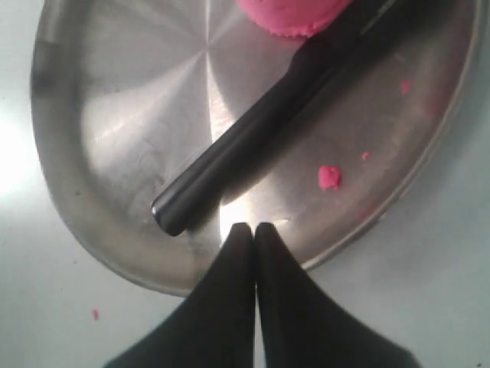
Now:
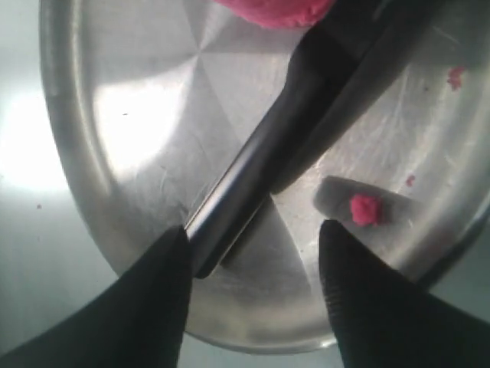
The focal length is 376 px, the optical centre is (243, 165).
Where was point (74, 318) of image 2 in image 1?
on the gripper
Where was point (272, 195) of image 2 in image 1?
[256, 168]
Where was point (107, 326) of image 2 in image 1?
on the gripper
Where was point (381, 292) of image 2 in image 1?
on the gripper
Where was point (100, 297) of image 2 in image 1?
on the gripper
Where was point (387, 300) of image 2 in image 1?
on the gripper
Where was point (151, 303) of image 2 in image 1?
on the gripper
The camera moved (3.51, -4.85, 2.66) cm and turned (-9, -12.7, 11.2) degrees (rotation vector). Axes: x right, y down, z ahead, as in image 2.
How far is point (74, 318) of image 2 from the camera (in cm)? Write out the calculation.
Match in image 1: it moves with the camera, so can't triangulate
Depth by eye ≈ 6.9 cm
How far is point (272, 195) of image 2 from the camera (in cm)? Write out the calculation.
Match in image 1: (256, 168)
Lens distortion: small
With the camera's turn undone = (256, 168) rotated by (9, 12.7, -11.2) degrees = (336, 97)
Parallax in y = 97 − 195 = -98 px
Pixels from centre = 97 − 165 = -68 px
Depth = (focal length × move down − pixels from centre × move ahead) ÷ parallax = (376 × (-4.85) − (-68) × 2.66) ÷ (-98) = (-1823.6 − (-180.88)) ÷ (-98) = -1642.72 ÷ (-98) = 16.8 cm
